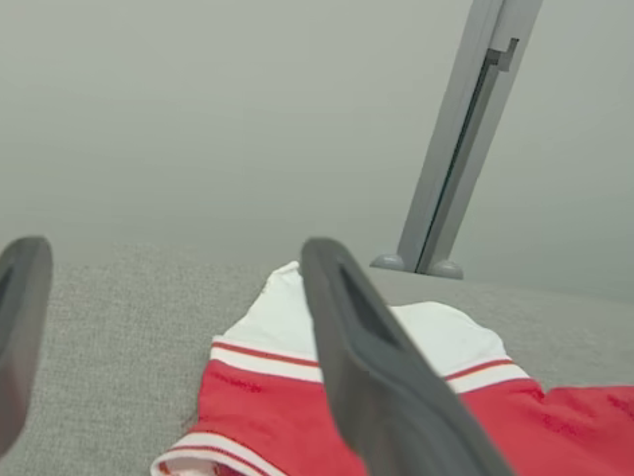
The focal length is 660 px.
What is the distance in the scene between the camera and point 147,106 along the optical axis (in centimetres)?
68.7

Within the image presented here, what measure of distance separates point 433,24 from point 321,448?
524 mm

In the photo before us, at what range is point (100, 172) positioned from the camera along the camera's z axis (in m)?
0.713

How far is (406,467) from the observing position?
0.240 feet

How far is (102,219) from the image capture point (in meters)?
0.737

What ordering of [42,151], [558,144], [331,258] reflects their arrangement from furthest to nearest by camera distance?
[558,144], [42,151], [331,258]

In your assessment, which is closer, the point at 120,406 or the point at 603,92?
the point at 120,406

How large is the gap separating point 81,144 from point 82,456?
19.95 inches

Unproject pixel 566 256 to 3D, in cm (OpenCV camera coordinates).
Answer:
(28.9, 2.1, 83.6)

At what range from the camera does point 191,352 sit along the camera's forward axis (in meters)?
0.335

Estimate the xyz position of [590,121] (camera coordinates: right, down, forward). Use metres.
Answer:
(0.291, -0.126, 0.763)

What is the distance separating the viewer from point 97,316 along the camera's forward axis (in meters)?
0.345

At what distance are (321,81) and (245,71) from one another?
82 millimetres

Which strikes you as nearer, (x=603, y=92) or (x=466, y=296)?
(x=466, y=296)

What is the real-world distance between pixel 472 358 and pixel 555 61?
467 mm

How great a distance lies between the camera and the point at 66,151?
69.7cm

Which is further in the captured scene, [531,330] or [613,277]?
[613,277]

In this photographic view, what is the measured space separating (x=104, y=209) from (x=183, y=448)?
0.527m

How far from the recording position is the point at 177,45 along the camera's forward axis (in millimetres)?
663

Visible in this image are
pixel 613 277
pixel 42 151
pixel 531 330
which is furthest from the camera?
pixel 613 277

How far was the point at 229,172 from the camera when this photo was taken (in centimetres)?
73.3

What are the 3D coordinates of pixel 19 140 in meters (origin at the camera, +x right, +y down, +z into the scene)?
(-0.329, -0.108, 0.684)

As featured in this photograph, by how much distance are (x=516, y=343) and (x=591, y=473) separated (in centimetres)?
12.0
